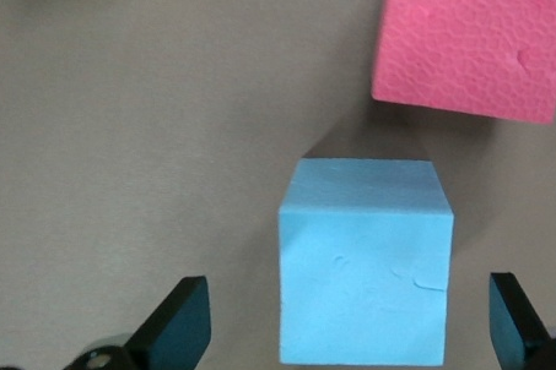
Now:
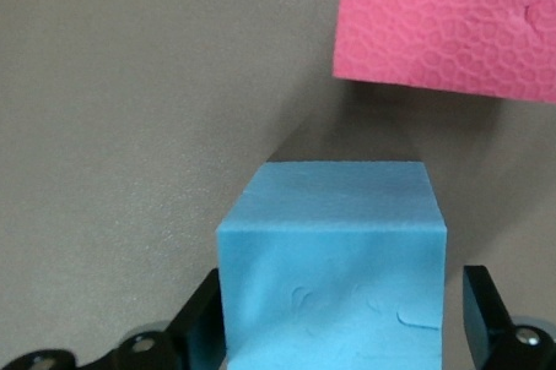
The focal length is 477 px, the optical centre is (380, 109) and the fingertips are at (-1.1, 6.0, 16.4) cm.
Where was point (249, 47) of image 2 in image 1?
[292, 64]
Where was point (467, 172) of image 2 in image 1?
[466, 169]
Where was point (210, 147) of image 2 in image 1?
[256, 144]
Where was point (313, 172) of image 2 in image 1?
[343, 167]
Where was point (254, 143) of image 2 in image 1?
[292, 142]
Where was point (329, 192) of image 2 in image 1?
[359, 185]
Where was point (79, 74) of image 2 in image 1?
[149, 80]
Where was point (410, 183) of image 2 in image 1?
[422, 178]
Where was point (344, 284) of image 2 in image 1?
[373, 255]
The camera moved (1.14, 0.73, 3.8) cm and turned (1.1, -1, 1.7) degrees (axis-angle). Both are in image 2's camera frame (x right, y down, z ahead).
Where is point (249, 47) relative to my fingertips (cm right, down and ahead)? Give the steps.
In image 1: (292, 64)
Lens distortion: small
With the camera's turn undone = (292, 64) rotated by (-1.1, 1, -1.7) degrees = (300, 76)
Shift in x = 300 - 249 = 51 px
Pixels from centre = 300 - 380 = -80 px
Depth = (focal length * move right - pixels from centre * move ahead) / shift = (477 * 1.14 - (-80) * 3.8) / 51 = (543.78 - (-304)) / 51 = 847.78 / 51 = 16.6 cm
Right of the camera = (x - centre x) * depth / focal length = (249 - 380) * 16.6 / 477 = -4.6 cm
Down from the camera = (y - centre y) * depth / focal length = (47 - 109) * 16.6 / 477 = -2.2 cm
Offset = (right, down, depth) - fingertips = (-4.6, -2.2, 16.6) - (-1.1, 6.0, 16.4) = (-3.5, -8.2, 0.2) cm
Between the fingers? no
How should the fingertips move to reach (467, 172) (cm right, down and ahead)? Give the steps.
In image 1: (466, 169)
Lens distortion: small
With the camera's turn undone = (466, 169) rotated by (-1.1, 1, -1.7) degrees = (477, 176)
Shift in x = 477 - 467 = 10 px
Pixels from centre = 477 - 380 = 97 px
Depth = (focal length * move right - pixels from centre * move ahead) / shift = (477 * 1.14 - 97 * 3.8) / 10 = (543.78 - 368.6) / 10 = 175.18 / 10 = 17.5 cm
Right of the camera = (x - centre x) * depth / focal length = (467 - 380) * 17.5 / 477 = 3.2 cm
Down from the camera = (y - centre y) * depth / focal length = (172 - 109) * 17.5 / 477 = 2.3 cm
Offset = (right, down, depth) - fingertips = (3.2, 2.3, 17.5) - (-1.1, 6.0, 16.4) = (4.3, -3.7, 1.1) cm
Between the fingers? no
